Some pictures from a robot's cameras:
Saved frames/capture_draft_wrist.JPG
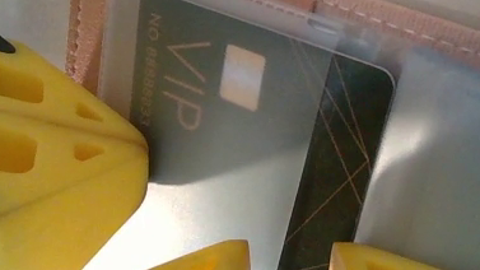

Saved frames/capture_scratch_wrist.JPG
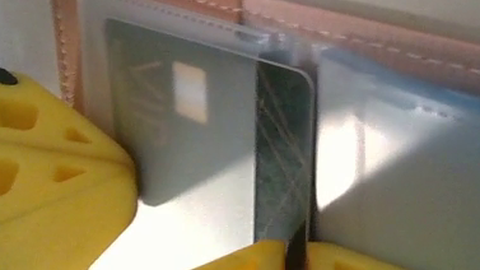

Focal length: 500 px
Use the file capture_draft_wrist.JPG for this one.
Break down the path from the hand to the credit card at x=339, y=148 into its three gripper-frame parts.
0.007 m right; 0.023 m up; 0.004 m forward.
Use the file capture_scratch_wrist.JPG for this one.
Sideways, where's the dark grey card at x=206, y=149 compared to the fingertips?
0.018 m left.
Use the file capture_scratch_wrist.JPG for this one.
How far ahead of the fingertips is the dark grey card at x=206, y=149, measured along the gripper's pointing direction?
0.015 m.
